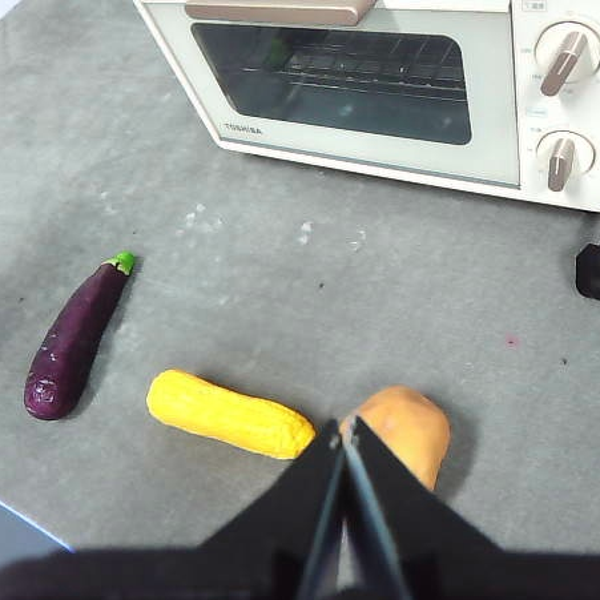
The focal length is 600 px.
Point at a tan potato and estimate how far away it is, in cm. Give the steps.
Location: (410, 425)
Edge pixels: (366, 401), (445, 455)
Span in pixels = √((445 − 366)² + (455 − 401)²) = 96 px
True span ≈ 5.6 cm
Depth = focal length × true span ÷ span in pixels = 600 × 5.6 ÷ 96 = 35.0 cm
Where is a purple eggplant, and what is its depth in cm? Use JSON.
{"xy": [61, 365], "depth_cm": 46.8}
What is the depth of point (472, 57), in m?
0.365
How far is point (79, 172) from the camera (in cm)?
66.0
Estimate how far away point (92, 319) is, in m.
0.501
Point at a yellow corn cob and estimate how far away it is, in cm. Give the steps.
Location: (185, 402)
Edge pixels: (222, 441), (238, 393)
Span in pixels = √((238 − 222)² + (441 − 393)²) = 51 px
True span ≈ 3.4 cm
Depth = focal length × true span ÷ span in pixels = 600 × 3.4 ÷ 51 = 40.0 cm
